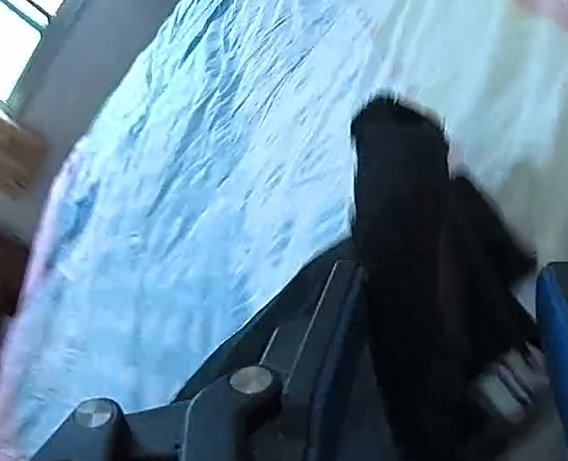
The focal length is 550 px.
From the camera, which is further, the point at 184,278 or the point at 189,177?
the point at 189,177

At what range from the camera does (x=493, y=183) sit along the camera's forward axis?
172 millimetres

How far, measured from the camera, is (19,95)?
244.0cm

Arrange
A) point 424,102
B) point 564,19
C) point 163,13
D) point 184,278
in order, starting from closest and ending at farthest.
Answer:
point 564,19 → point 424,102 → point 184,278 → point 163,13

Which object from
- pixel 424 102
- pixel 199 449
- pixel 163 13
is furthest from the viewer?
pixel 163 13

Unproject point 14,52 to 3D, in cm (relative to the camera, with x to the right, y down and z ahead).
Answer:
(-141.5, -78.3, 239.6)

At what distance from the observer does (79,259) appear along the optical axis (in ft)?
3.14

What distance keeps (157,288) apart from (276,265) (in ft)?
0.87

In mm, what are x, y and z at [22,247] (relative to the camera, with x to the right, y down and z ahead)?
(-1482, 154, 2793)

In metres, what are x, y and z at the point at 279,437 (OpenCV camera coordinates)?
(-0.002, 0.031, 0.078)

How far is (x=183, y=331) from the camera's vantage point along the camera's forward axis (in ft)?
1.47

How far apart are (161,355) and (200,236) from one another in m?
0.12

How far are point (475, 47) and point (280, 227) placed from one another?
0.17m

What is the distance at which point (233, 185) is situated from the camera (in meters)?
0.49

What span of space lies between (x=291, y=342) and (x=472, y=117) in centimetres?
13.9

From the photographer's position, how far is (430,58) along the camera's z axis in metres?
0.26

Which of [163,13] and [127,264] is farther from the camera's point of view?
[163,13]

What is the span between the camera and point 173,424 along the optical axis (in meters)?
0.08

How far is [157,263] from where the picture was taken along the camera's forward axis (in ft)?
1.90

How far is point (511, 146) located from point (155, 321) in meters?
0.42

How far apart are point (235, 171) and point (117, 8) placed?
2.12m

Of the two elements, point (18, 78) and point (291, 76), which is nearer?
point (291, 76)

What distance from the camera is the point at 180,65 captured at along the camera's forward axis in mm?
987
